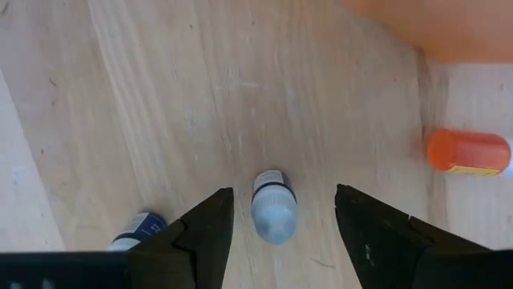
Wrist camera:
Question: If the pale blue bottle at (273,206) is tapped gently on its left side as the camera sees it, so it shifts a bit, are the dark-blue-topped bottle at (138,227) and the pale blue bottle at (273,206) closer together or further apart afterwards?
Answer: further apart

Question: Does dragging the dark-blue-topped bottle at (138,227) leftward take it away from the middle of the image?
Answer: yes

Question: If a detector's box for the pale blue bottle at (273,206) landed squarely on the orange-capped bottle at (466,152), is the box displaced to the right or left of where it belongs?
Answer: right

Question: If this image were a map with north pointing down, which of the orange-capped bottle at (466,152) or the pale blue bottle at (273,206) would lie further north?
Answer: the pale blue bottle

Question: If the screen darkens row by row starting at the bottom, which of the pale blue bottle at (273,206) or the orange-capped bottle at (466,152) goes dark first?
Answer: the pale blue bottle

